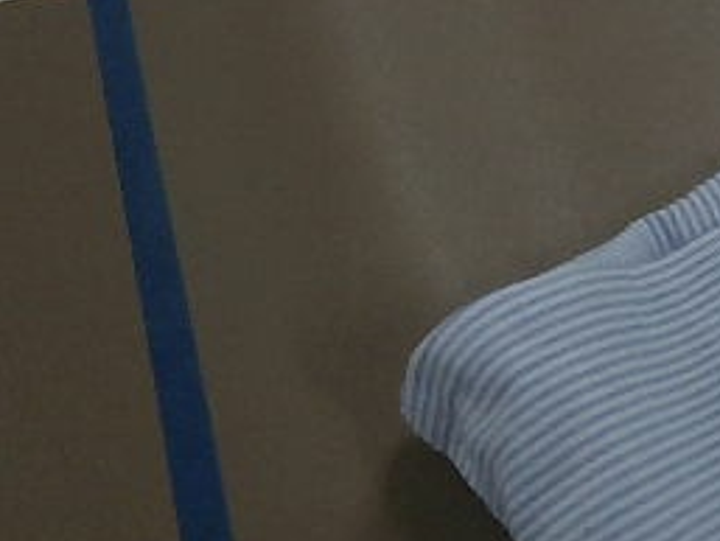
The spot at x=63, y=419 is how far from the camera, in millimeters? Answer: 278 millimeters
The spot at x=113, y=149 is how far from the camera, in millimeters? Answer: 318 millimeters
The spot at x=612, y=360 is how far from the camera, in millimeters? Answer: 237 millimeters
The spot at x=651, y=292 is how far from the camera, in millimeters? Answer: 259 millimeters
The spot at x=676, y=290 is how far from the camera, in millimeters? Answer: 266 millimeters
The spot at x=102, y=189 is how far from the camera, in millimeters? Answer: 311 millimeters
